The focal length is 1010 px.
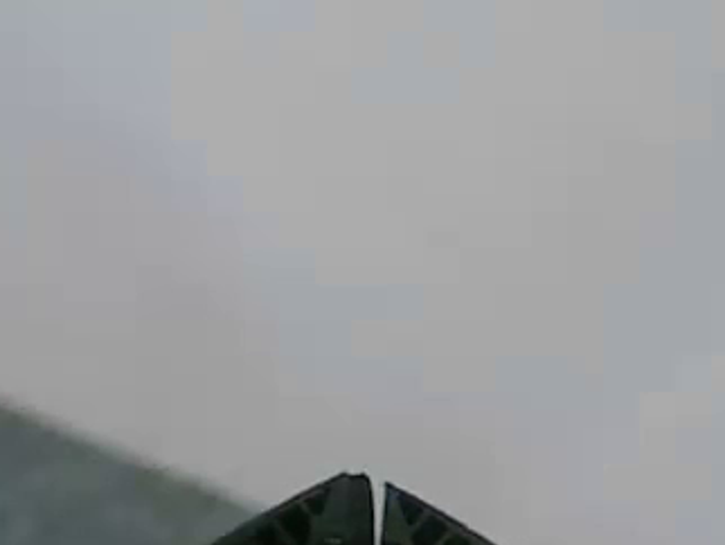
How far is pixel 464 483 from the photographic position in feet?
2.269

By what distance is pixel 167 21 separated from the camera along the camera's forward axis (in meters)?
0.480

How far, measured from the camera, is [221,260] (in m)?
0.563

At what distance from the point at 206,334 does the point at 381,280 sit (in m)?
0.106

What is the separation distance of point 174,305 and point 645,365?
0.949ft

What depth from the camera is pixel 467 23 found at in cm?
48.8

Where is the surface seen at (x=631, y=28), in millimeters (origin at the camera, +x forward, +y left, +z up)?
(490, -131, 119)

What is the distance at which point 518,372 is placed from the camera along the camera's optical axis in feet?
2.063

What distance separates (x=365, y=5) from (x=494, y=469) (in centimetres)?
34.1

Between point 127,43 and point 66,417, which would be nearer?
point 127,43

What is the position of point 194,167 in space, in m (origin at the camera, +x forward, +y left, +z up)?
(0.527, 0.084, 0.053)

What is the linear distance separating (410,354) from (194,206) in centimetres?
16.2

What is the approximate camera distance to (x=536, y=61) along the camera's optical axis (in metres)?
0.501

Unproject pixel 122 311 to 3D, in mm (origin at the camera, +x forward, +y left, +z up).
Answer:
(575, 132, -22)

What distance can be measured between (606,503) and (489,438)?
87 millimetres

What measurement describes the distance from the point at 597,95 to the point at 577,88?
1.2 centimetres

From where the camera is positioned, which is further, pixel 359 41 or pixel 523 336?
pixel 523 336

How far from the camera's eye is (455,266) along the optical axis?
0.575 metres

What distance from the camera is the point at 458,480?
0.689 m

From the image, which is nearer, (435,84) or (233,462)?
(435,84)

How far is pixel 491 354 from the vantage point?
2.029ft
